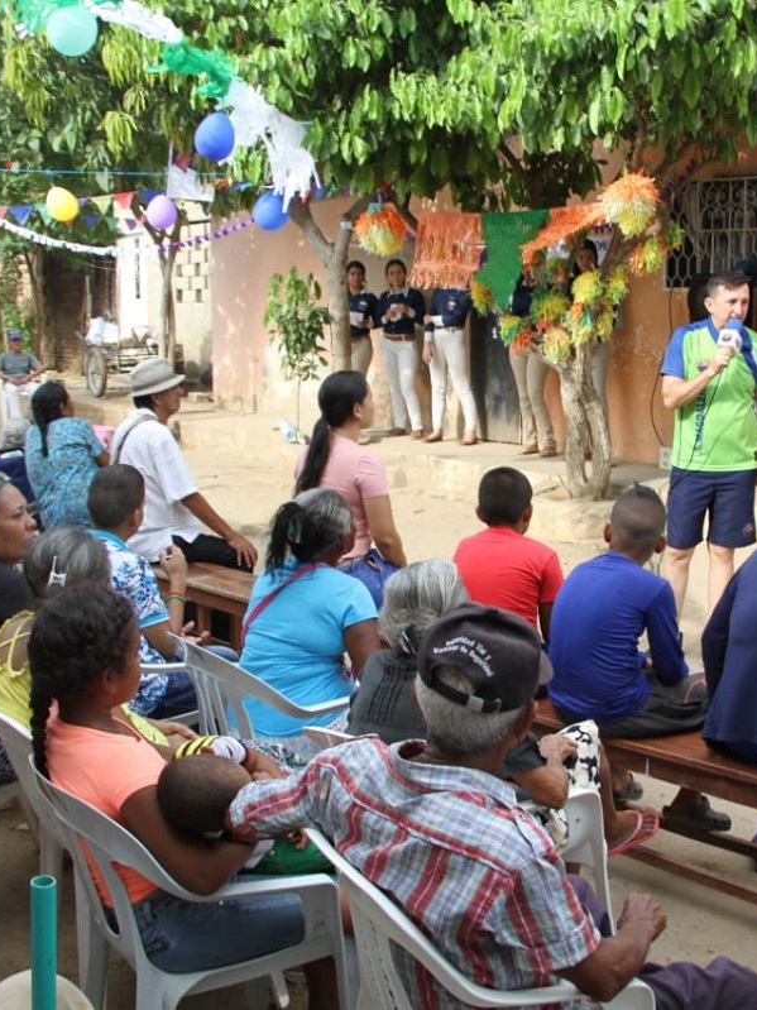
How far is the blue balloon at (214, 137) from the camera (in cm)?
906.2
